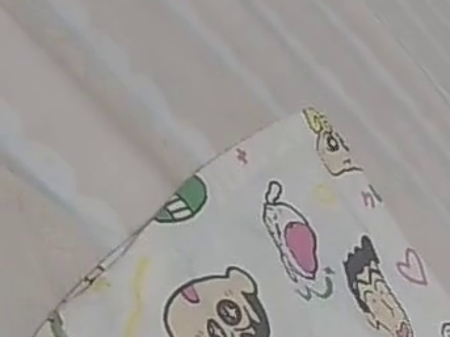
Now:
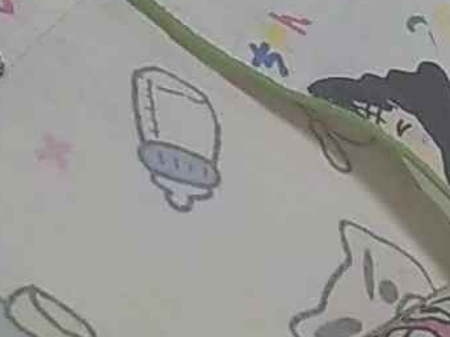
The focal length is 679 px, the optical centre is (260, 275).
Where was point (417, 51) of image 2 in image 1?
out of view
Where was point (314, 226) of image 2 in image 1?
out of view
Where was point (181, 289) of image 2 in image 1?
out of view
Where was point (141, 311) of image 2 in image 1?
out of view
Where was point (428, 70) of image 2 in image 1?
out of view
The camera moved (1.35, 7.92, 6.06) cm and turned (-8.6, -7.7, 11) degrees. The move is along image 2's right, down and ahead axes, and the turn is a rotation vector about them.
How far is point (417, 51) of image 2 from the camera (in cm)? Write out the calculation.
Same point in image 1: out of view, so can't triangulate
Depth by eye ≈ 19.1 cm
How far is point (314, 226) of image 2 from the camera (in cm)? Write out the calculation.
Same point in image 1: out of view, so can't triangulate
Depth by eye ≈ 15.4 cm
